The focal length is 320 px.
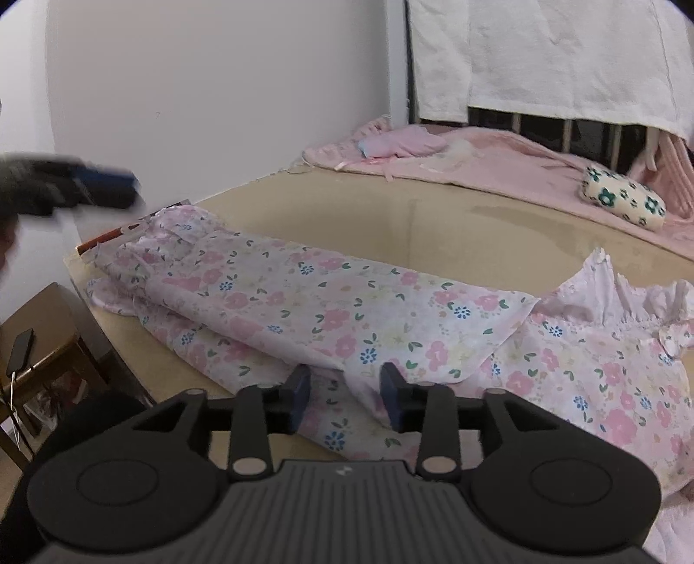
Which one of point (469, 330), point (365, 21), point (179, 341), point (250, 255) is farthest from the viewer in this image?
point (365, 21)

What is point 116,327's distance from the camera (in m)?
0.225

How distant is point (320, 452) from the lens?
0.129 meters

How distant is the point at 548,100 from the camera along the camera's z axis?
0.504 metres

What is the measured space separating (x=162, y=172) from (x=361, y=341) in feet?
1.433

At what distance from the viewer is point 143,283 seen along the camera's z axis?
0.762ft

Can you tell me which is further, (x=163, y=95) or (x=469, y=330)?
(x=163, y=95)

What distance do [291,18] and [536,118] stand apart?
0.593 metres

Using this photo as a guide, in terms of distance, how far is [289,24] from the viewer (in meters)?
0.476

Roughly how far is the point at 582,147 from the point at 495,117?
0.760ft

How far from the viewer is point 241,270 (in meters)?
0.213

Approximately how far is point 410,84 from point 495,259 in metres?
0.783

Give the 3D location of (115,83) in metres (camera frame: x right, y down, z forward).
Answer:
(-0.314, -0.290, 0.290)

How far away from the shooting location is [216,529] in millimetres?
38

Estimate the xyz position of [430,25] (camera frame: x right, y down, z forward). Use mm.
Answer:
(198, -613, 529)

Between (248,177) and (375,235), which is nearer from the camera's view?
(375,235)

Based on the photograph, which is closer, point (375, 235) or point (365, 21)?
point (375, 235)

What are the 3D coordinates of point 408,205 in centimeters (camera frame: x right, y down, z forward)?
(8.4, -11.7, 40.7)

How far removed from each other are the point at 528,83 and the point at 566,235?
0.448 m

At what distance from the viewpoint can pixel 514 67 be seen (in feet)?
1.663

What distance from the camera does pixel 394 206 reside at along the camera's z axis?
406 mm

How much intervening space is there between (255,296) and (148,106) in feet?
1.287

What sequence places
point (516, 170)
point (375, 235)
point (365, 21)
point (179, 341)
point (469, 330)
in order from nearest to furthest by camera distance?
point (469, 330), point (179, 341), point (375, 235), point (516, 170), point (365, 21)
